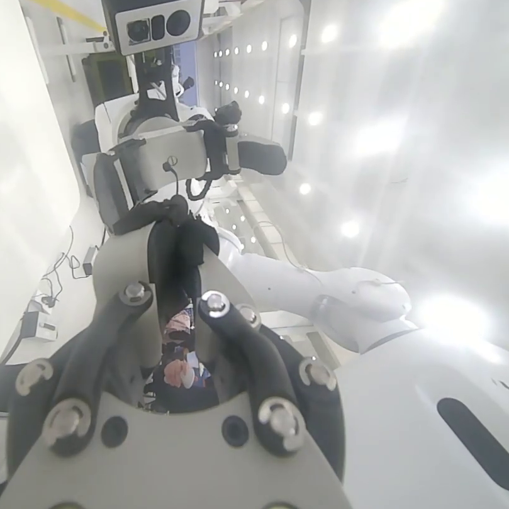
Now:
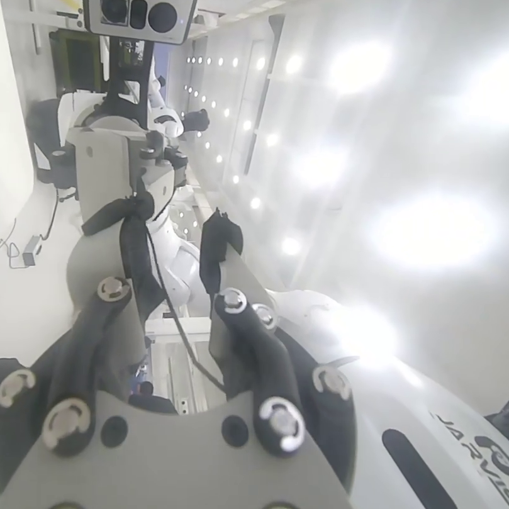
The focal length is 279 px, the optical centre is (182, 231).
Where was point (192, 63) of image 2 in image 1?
[220, 56]
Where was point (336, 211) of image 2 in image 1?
[399, 184]
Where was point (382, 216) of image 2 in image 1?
[457, 182]
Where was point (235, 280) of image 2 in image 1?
moved
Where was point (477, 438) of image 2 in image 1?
out of view
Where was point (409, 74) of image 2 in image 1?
[472, 14]
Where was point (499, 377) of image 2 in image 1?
out of view
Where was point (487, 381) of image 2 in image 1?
out of view
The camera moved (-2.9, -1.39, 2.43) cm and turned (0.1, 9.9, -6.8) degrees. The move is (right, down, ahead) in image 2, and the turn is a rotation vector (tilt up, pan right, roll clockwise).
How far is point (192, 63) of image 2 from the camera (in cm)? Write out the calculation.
In image 1: (220, 56)
Lens distortion: small
Corrected for the turn = (220, 56) rotated by (-0.1, -9.9, 6.8) degrees = (192, 62)
Shift in y = 62 - 63 = -1 px, too small to triangulate
Estimated depth: about 621.2 cm
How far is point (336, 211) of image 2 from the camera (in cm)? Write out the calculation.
In image 1: (399, 184)
Lens distortion: small
Corrected for the turn = (399, 184) rotated by (-0.1, -9.9, 6.8) degrees = (334, 210)
Shift in x = 334 - 336 = -2 px, too small to triangulate
Estimated depth: about 424.2 cm
